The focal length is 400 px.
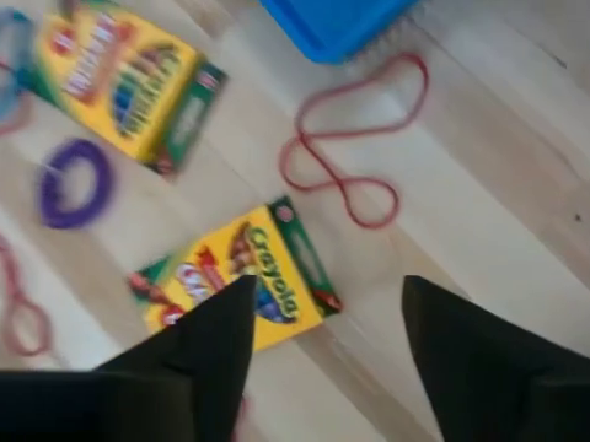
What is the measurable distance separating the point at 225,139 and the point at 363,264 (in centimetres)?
10.6

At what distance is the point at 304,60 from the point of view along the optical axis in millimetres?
220

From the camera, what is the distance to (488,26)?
7.92 inches

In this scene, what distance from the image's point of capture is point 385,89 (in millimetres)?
212

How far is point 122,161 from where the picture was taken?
9.56 inches

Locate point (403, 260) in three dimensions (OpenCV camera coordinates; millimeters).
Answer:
(58, 21, 214)

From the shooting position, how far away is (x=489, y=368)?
2.61 inches

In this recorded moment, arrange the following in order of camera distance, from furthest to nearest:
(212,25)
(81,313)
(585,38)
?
(81,313) > (212,25) > (585,38)

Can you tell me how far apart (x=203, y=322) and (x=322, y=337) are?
160 millimetres

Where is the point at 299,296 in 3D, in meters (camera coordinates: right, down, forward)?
(0.002, 0.041, 0.216)

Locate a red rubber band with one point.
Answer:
(338,181)

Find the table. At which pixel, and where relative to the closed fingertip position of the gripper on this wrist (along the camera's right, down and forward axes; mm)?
[537,184], offset (112, -37, 91)

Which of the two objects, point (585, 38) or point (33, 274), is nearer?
point (585, 38)

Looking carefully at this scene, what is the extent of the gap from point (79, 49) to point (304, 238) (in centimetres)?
17.3

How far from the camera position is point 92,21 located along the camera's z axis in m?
0.231

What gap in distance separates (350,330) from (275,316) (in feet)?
0.139

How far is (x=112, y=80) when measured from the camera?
22.9 centimetres

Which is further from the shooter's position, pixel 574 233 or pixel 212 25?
pixel 212 25

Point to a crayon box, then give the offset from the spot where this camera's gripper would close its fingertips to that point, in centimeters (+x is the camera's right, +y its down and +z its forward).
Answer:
(234, 255), offset (-4.3, 0.0, 11.3)

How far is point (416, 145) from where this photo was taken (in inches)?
8.29
